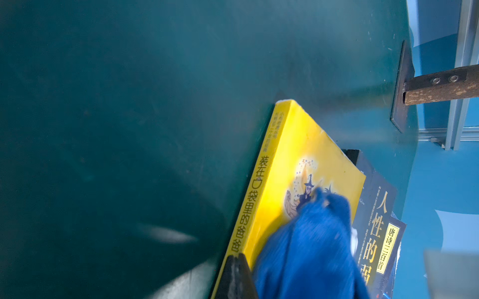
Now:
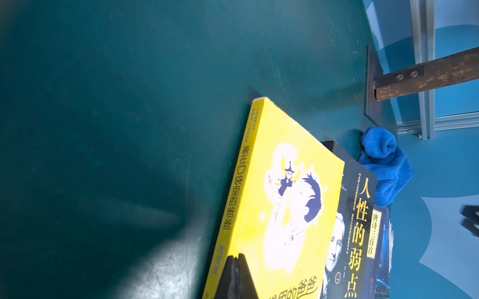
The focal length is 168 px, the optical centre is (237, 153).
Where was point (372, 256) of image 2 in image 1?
[381, 271]
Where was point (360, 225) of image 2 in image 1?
[373, 241]
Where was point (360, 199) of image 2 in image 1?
[376, 214]
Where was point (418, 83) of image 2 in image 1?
[457, 90]
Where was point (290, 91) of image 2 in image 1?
[318, 91]
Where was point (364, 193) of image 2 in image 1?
[381, 207]
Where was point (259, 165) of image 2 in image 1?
[281, 180]
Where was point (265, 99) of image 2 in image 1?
[291, 102]
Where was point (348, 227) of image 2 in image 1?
[361, 243]
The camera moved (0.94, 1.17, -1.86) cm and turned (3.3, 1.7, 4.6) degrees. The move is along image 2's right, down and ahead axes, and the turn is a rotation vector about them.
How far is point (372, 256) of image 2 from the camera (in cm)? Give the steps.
Same point in image 1: (381, 271)
Lens distortion: small, but non-square pixels can throw off triangulation
Depth ≈ 29.2 cm
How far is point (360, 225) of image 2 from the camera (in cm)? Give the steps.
Same point in image 1: (373, 241)
Lens distortion: small, but non-square pixels can throw off triangulation
Depth ≈ 25.6 cm
